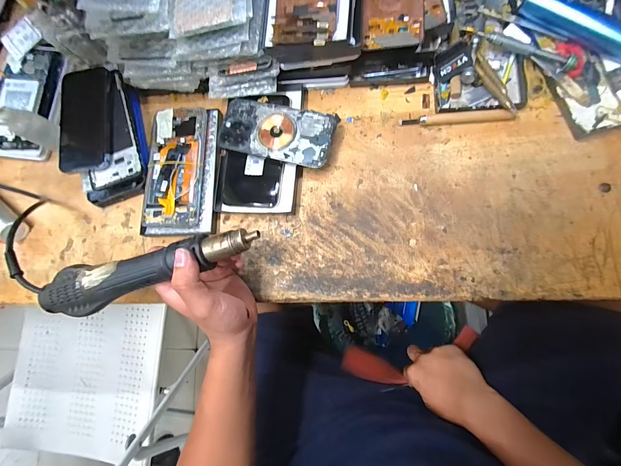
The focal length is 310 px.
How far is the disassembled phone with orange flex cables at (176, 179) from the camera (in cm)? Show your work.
Edges: (186, 108), (175, 235)
Actual size ≈ 16.7 cm
Size in pixels = √((186 − 175)² + (235 − 108)²) = 127 px
Depth = focal length × actual size ÷ size in pixels = 310 × 16.7 ÷ 127 = 40.8 cm
